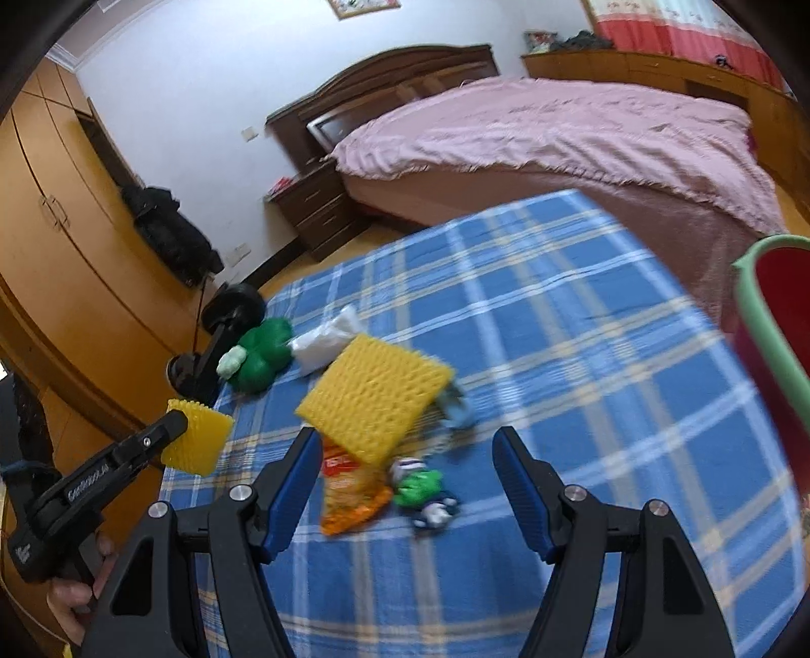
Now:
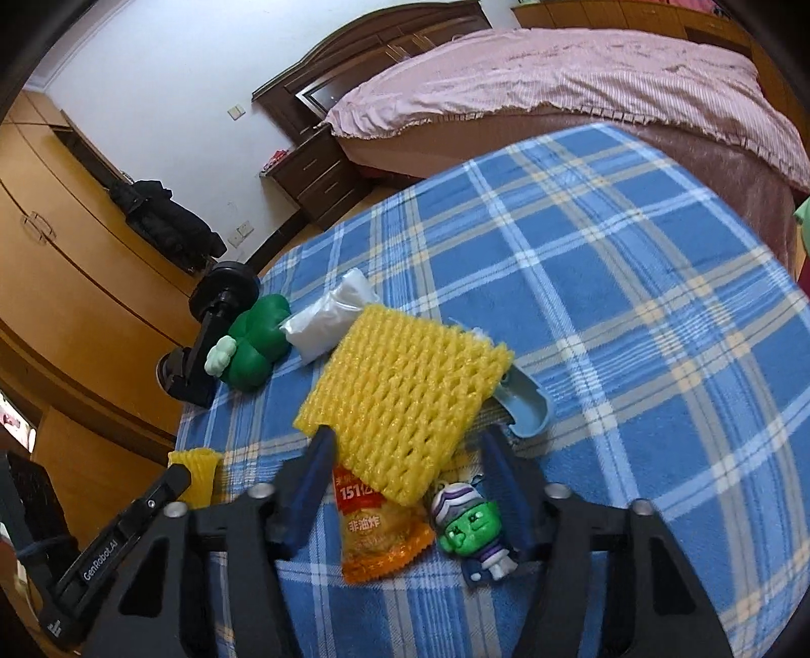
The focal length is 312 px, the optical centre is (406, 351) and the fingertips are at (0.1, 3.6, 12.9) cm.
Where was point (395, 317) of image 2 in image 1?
[377, 343]
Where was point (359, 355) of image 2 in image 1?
[349, 366]
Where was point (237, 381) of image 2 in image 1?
[244, 384]
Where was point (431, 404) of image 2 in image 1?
[395, 400]
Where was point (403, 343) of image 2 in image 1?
[379, 360]
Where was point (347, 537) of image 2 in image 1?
[328, 495]
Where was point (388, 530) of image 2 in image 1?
[358, 490]
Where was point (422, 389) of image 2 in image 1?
[390, 390]
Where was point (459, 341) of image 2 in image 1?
[418, 361]
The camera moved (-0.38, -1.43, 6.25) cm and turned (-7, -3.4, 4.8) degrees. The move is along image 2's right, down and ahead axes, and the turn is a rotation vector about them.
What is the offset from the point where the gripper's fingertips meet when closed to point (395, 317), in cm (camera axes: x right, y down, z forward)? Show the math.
Match in image 1: (377, 343)
Lens distortion: too large to triangulate
Depth by eye ≈ 15.0 cm
Right of the camera = (x - centre x) × depth / focal length = (395 - 406) × 15.0 / 312 = -0.5 cm
Down from the camera = (y - centre y) × depth / focal length = (317 - 351) × 15.0 / 312 = -1.6 cm
From the fingertips = (right, down, depth) - fingertips = (-0.5, -1.6, 15.0) - (0.1, 3.6, 12.9) = (-0.6, -5.2, 2.1) cm
Between the fingers? no
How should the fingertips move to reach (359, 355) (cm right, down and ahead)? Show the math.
Match in image 1: (349, 366)
Lens distortion: small
Corrected for the turn = (349, 366) rotated by (7, 3.4, -4.8) degrees = (368, 332)
Parallax in y = 332 - 355 = -23 px
Pixels from centre = 332 - 351 = -19 px
Depth = (focal length × move down - pixels from centre × move ahead) / parallax = (312 × (-1.43) - (-19) × 6.25) / (-23) = (-446.16 - (-118.75)) / (-23) = -327.41 / (-23) = 14.2 cm
Right of the camera = (x - centre x) × depth / focal length = (359 - 406) × 14.2 / 312 = -2.1 cm
Down from the camera = (y - centre y) × depth / focal length = (355 - 351) × 14.2 / 312 = 0.2 cm
From the fingertips = (right, down, depth) - fingertips = (-2.1, 0.2, 14.2) - (0.1, 3.6, 12.9) = (-2.2, -3.4, 1.3) cm
Between the fingers? no
